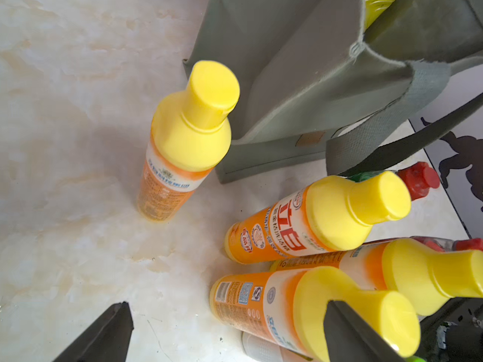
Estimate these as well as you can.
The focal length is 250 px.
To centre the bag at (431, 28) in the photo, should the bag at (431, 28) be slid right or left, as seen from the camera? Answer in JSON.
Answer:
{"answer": "left"}
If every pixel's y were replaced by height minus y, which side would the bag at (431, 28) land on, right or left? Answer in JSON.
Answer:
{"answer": "right"}
